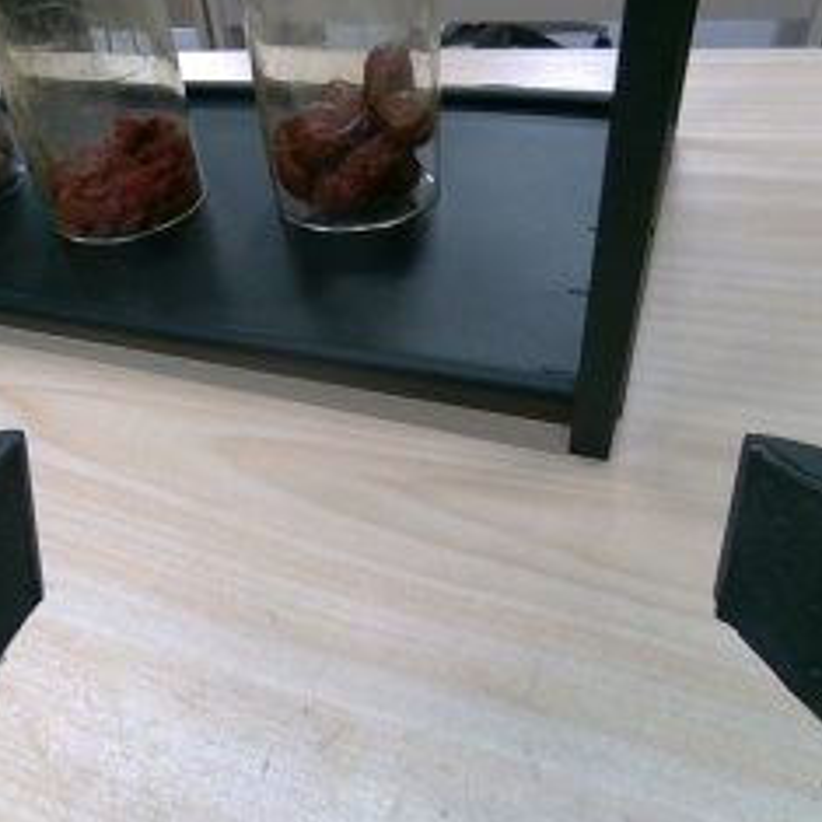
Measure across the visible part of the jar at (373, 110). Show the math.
True span ≈ 6.1 cm
Endpoints: (260, 110), (438, 110)
Span in the image = 438 − 260 = 178 px
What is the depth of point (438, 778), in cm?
13.9
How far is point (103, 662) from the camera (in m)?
0.17
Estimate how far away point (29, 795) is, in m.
0.15
